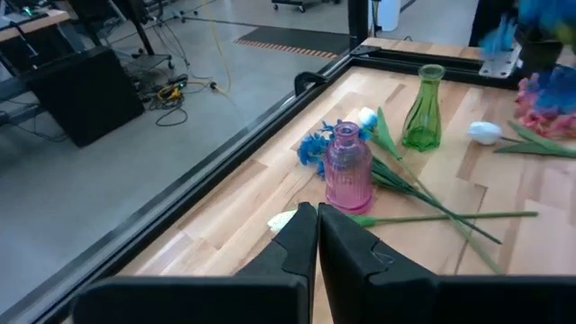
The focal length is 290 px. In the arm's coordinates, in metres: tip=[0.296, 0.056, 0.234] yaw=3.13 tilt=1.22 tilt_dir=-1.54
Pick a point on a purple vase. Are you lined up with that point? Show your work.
Purple vase: at (347, 166)
Going straight down, the gripper lands: below the image
Offset right in the image ≈ 0.041 m
Offset up in the image ≈ 0.195 m
Image right, in the arm's axes = (cos(yaw), sin(yaw)) = (cos(3.13), sin(3.13)) = (-1.000, 0.012)
Image up, in the arm's axes = (-sin(yaw), cos(yaw)) = (-0.012, -1.000)
Move = offset right · image right + offset up · image up = 0.041 · (-1.000, 0.012) + 0.195 · (-0.012, -1.000) = (-0.043, -0.195) m
Target = tip + move = (0.296, 0.056) + (-0.043, -0.195) = (0.253, -0.139) m
Distance to move = √((-0.043)² + (-0.195)²) = 0.200 m
Lined up (within 0.02 m)? 0.200 ≥ 0.02, so no
